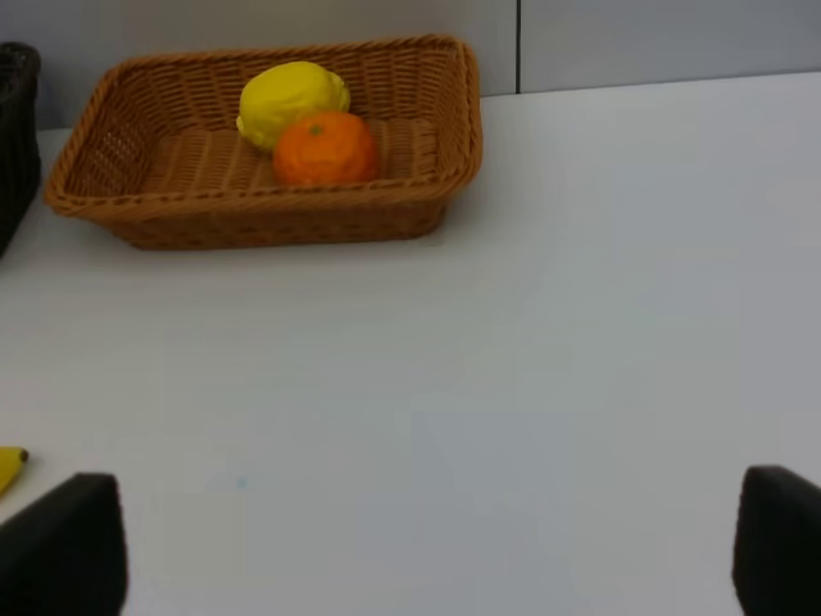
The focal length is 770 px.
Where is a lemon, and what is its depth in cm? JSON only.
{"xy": [291, 90], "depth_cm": 56.8}
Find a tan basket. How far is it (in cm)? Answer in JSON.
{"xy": [155, 166], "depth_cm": 63.4}
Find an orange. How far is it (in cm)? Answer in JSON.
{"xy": [329, 146], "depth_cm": 53.0}
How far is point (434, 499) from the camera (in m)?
0.419
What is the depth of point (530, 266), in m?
0.532
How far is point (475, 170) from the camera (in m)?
0.506
